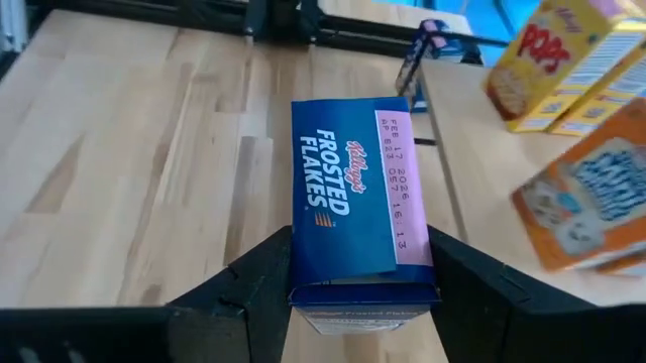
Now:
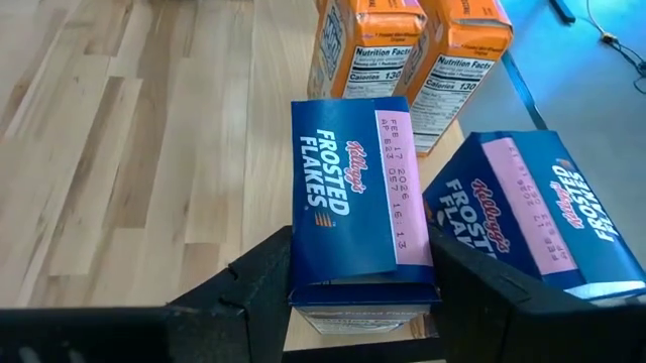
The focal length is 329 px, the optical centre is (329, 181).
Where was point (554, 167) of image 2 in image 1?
out of view
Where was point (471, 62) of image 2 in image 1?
out of view
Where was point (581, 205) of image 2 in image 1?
out of view
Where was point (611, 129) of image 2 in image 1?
out of view
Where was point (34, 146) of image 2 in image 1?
[184, 214]
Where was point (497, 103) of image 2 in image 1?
hidden
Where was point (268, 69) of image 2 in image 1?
[466, 167]
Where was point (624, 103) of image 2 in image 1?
out of view
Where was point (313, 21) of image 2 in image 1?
[488, 109]
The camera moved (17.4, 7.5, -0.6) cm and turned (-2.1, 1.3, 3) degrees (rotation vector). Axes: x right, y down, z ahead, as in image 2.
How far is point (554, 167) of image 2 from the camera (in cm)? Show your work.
Same point in image 1: out of view, so can't triangulate
Estimated depth ≈ 12.8 cm
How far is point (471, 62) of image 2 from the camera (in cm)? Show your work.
Same point in image 1: out of view, so can't triangulate
Estimated depth ≈ 19.2 cm
